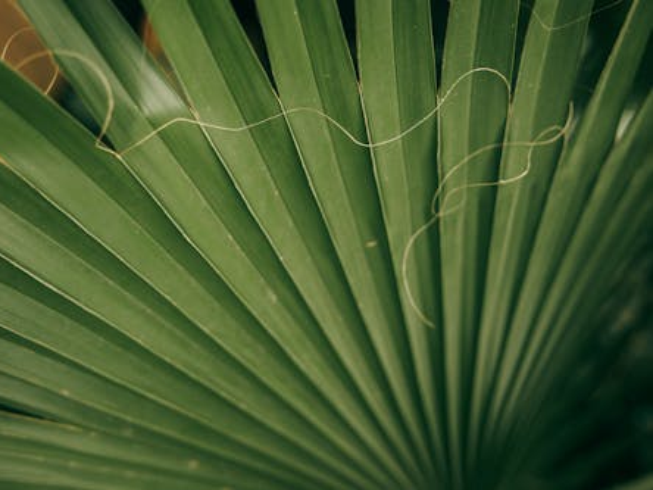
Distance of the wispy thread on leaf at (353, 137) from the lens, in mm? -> Around 323 millimetres.
